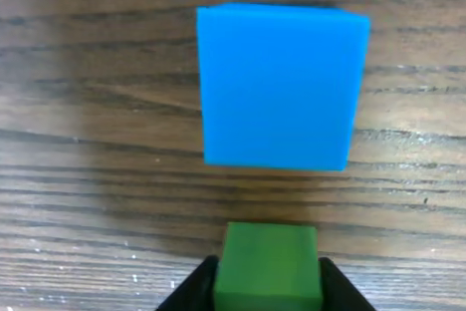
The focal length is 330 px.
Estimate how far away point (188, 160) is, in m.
0.091
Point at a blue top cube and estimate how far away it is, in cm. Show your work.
Position in the image: (282, 53)
Opposite edges: (201, 82), (359, 91)
Apparent size = √((359 - 201)² + (91 - 82)²) = 158 px
True size ≈ 2.7 cm
Depth = focal length × true size / apparent size = 330 × 2.7 / 158 = 5.6 cm
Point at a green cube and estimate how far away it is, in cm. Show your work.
Position in the image: (268, 298)
Opposite edges: (215, 285), (320, 285)
Apparent size = 320 - 215 = 105 px
True size ≈ 2.5 cm
Depth = focal length × true size / apparent size = 330 × 2.5 / 105 = 7.9 cm
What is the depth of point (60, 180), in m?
0.095
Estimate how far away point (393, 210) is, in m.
0.097
